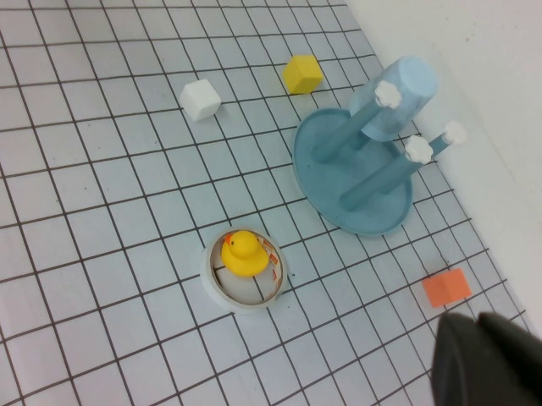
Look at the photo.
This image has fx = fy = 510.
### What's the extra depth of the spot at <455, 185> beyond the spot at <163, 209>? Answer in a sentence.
How much farther the spot at <455, 185> is than the spot at <163, 209> from the camera: 22.7 cm.

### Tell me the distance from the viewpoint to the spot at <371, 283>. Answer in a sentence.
The spot at <371, 283> has a depth from the camera of 62.1 cm.

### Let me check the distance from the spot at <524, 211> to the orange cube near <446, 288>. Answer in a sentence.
The spot at <524, 211> and the orange cube near <446, 288> are 16.9 cm apart.

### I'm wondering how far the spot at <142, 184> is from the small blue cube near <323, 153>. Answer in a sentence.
I can't answer that: there isn't a small blue cube in the photo.

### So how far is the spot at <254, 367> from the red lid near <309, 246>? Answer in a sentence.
I don't see any red lid in this image.

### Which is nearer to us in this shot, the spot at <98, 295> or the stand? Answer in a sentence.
Between the stand and the spot at <98, 295>, the nearer to the camera turns out to be the spot at <98, 295>.

